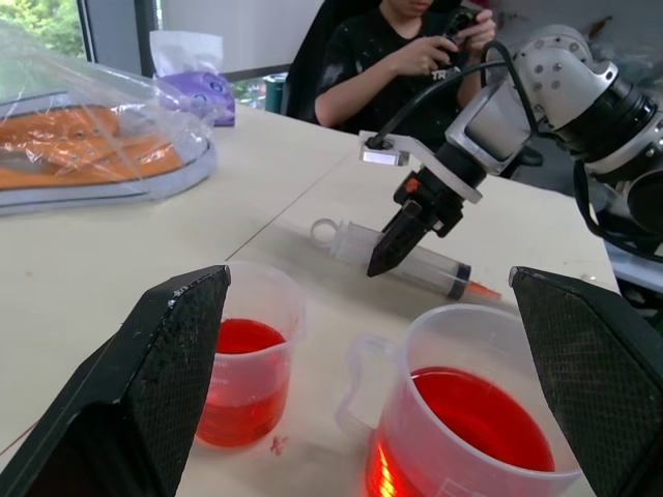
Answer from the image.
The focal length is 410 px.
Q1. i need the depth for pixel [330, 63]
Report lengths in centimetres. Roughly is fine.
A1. 102

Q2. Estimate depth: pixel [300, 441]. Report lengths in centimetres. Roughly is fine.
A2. 24

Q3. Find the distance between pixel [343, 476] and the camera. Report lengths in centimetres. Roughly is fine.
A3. 22

